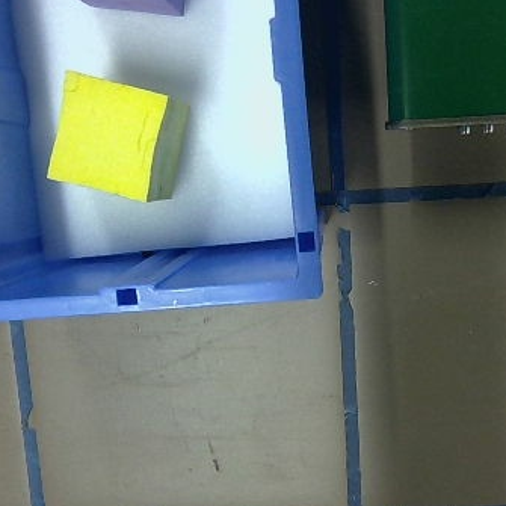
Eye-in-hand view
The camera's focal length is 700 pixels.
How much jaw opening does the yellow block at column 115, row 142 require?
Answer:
Approx. 7.2cm
